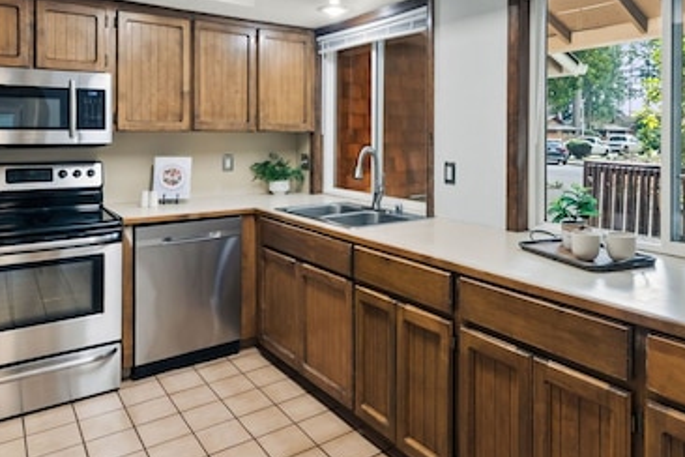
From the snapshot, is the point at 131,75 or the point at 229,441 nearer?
the point at 229,441

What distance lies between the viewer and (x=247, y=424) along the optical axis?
267 centimetres

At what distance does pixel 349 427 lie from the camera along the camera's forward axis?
2.64 m

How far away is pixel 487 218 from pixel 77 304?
213cm

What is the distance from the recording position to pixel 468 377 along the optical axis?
197cm

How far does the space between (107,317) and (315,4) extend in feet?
6.90

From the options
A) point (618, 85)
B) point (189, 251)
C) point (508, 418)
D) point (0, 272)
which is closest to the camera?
point (508, 418)

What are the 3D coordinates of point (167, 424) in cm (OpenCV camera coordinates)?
(-81, 90, 268)

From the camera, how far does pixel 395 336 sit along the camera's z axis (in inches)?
90.0

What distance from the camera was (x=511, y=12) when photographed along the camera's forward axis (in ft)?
8.01

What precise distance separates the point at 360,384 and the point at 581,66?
5.72 feet

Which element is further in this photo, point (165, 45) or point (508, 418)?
point (165, 45)

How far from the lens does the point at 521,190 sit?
8.36 feet

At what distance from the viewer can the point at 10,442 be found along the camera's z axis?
2570 mm

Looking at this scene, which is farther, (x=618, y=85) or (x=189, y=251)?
(x=189, y=251)

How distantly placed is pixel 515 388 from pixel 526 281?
0.35 meters

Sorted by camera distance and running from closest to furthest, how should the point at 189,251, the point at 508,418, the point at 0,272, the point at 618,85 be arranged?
the point at 508,418 < the point at 618,85 < the point at 0,272 < the point at 189,251

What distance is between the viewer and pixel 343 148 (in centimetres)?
394

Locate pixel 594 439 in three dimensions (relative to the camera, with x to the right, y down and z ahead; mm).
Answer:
(710, 585, 1583)

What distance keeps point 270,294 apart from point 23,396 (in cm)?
129

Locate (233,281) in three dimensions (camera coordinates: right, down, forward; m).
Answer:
(-0.65, 0.31, 3.34)

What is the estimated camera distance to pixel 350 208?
3.42 metres

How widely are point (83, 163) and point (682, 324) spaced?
3145mm
